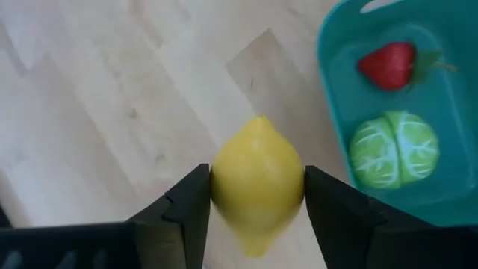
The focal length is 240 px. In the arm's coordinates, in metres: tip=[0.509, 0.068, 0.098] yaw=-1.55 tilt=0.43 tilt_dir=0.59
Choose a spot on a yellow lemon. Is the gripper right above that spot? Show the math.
Yellow lemon: pixel (258, 167)
Going straight down, the gripper lands at: (263, 179)
Error right in the picture ~ 0.001 m
Error up in the picture ~ 0.007 m
Picture right, in the arm's axes = (cos(yaw), sin(yaw)) = (cos(-1.55), sin(-1.55)) = (0.021, -1.000)
Picture up, in the arm's axes = (-sin(yaw), cos(yaw)) = (1.000, 0.021)
Move = error right * picture right + error up * picture up = 0.001 * (0.021, -1.000) + 0.007 * (1.000, 0.021) = (0.007, -0.001) m
Target = tip + move = (0.509, 0.068) + (0.007, -0.001) = (0.516, 0.067) m
Length of the move = sqrt(0.007**2 + (-0.001)**2) = 0.007 m
Lined up (within 0.02 m)? 0.007 < 0.02, so yes
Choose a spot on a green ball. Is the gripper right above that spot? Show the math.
Green ball: pixel (393, 144)
Going straight down, the gripper lands at: (263, 179)
Error right in the picture ~ 0.070 m
Error up in the picture ~ 0.015 m
Picture right, in the arm's axes = (cos(yaw), sin(yaw)) = (cos(-1.55), sin(-1.55)) = (0.021, -1.000)
Picture up, in the arm's axes = (-sin(yaw), cos(yaw)) = (1.000, 0.021)
Move = error right * picture right + error up * picture up = 0.070 * (0.021, -1.000) + 0.015 * (1.000, 0.021) = (0.016, -0.070) m
Target = tip + move = (0.509, 0.068) + (0.016, -0.070) = (0.525, -0.002) m
Length of the move = sqrt(0.016**2 + (-0.070)**2) = 0.072 m
Lined up (within 0.02 m)? 0.072 >= 0.02, so no
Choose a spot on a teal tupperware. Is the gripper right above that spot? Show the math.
Teal tupperware: pixel (435, 23)
Going straight down, the gripper lands at: (263, 179)
Error right in the picture ~ 0.106 m
Error up in the picture ~ 0.096 m
Picture right, in the arm's axes = (cos(yaw), sin(yaw)) = (cos(-1.55), sin(-1.55)) = (0.021, -1.000)
Picture up, in the arm's axes = (-sin(yaw), cos(yaw)) = (1.000, 0.021)
Move = error right * picture right + error up * picture up = 0.106 * (0.021, -1.000) + 0.096 * (1.000, 0.021) = (0.098, -0.104) m
Target = tip + move = (0.509, 0.068) + (0.098, -0.104) = (0.607, -0.036) m
Length of the move = sqrt(0.098**2 + (-0.104)**2) = 0.143 m
Lined up (within 0.02 m)? 0.143 >= 0.02, so no
